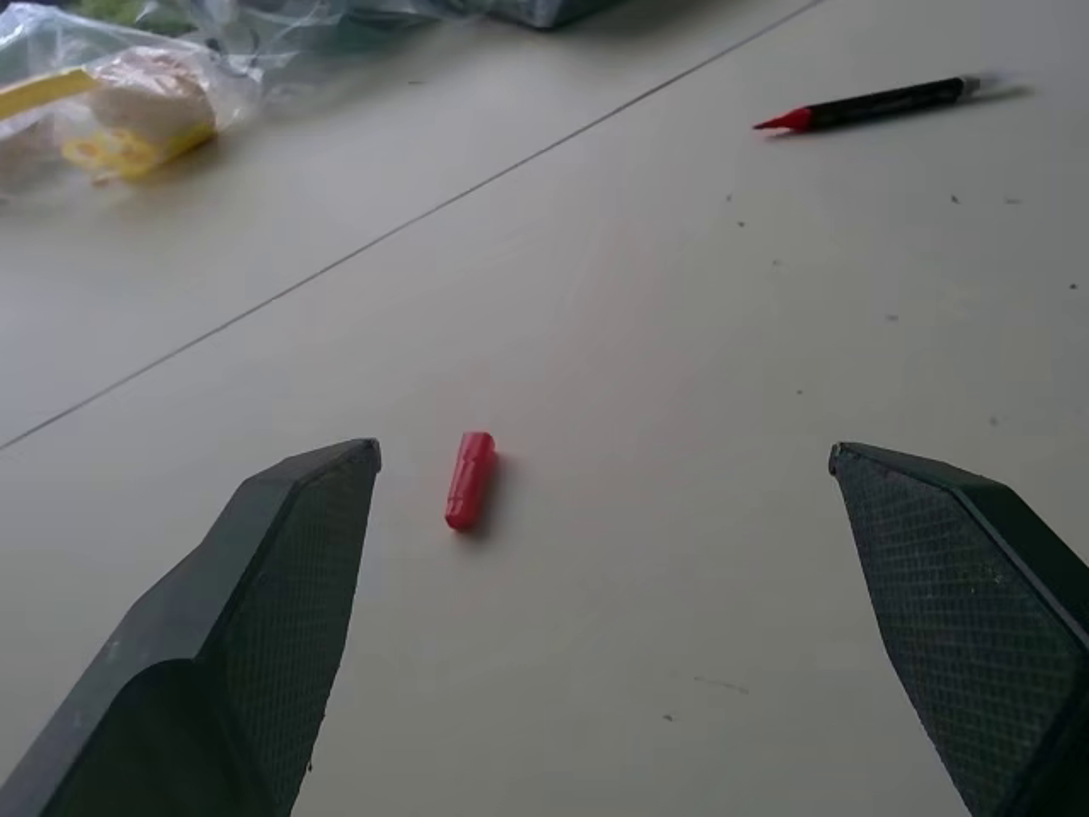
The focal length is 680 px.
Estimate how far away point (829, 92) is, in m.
0.34
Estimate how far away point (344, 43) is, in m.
0.46
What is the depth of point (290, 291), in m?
0.29
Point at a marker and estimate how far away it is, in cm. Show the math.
Pixel: (946, 92)
Opposite edges: (759, 129), (998, 82)
Size in the image = √((998 − 759)² + (129 − 82)²) = 244 px
Actual size ≈ 12.3 cm
Depth = focal length × actual size ÷ size in the image = 680 × 12.3 ÷ 244 = 34.3 cm
